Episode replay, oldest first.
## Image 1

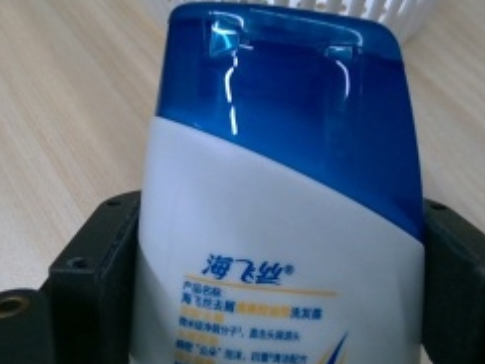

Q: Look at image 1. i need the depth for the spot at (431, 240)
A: 83 mm
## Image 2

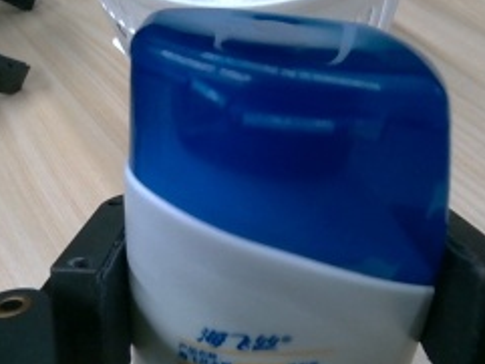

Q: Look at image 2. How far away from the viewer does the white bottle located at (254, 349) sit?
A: 69 mm
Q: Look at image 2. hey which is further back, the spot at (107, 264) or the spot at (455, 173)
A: The spot at (455, 173)
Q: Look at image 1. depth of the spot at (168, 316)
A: 74 mm
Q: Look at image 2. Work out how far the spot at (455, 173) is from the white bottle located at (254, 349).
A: 191 mm
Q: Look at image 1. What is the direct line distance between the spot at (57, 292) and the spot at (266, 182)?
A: 37 mm
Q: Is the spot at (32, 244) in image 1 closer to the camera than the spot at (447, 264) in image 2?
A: No
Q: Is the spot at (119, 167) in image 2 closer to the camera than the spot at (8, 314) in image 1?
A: No
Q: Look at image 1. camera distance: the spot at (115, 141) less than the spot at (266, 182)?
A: No
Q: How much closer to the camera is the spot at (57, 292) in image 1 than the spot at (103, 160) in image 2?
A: 177 mm
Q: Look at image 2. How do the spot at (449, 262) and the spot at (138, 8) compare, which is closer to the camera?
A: The spot at (449, 262)
